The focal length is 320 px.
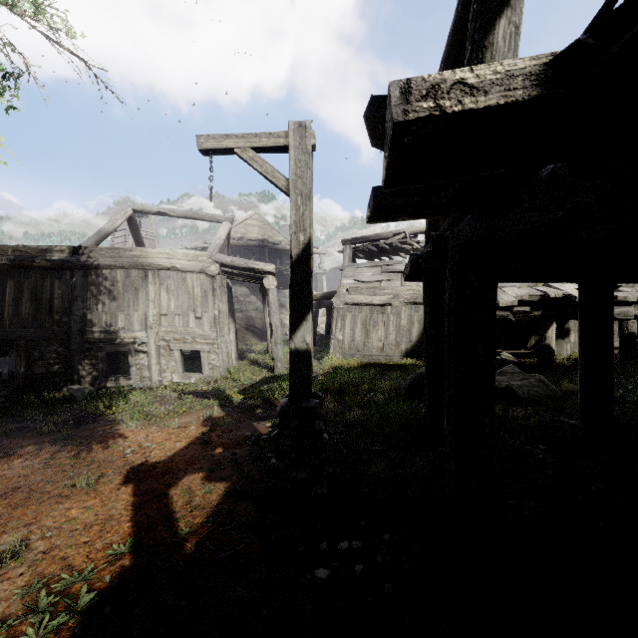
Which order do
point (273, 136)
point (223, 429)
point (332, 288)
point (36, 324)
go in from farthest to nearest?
point (332, 288) → point (36, 324) → point (223, 429) → point (273, 136)

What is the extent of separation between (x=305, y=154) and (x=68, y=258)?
11178mm

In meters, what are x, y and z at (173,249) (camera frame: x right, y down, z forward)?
(-5.43, -2.60, 11.95)

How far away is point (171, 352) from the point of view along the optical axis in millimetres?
11773

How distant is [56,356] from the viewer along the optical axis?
11.0m

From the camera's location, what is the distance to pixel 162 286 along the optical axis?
464 inches

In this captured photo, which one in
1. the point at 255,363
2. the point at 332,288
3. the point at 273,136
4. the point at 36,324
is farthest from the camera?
the point at 332,288

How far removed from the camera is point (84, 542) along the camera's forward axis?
3484mm

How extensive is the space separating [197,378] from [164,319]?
8.16ft

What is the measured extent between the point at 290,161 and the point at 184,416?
6516 mm

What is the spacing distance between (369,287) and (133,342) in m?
9.46

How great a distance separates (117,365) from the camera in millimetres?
13664

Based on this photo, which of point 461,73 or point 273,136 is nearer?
point 461,73

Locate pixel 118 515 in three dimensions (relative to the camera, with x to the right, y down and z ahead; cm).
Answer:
(-249, 244, 396)

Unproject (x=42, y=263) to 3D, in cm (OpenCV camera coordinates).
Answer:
(-953, -191, 1098)

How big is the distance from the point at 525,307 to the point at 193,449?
10.6 metres

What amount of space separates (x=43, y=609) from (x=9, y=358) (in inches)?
729

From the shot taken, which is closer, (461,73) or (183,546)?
(461,73)

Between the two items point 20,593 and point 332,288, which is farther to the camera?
point 332,288

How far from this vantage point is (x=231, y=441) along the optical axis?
6141mm

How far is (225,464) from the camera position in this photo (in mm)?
5191

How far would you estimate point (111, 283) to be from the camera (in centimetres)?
1146

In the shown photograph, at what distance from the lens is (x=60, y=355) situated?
1098 centimetres
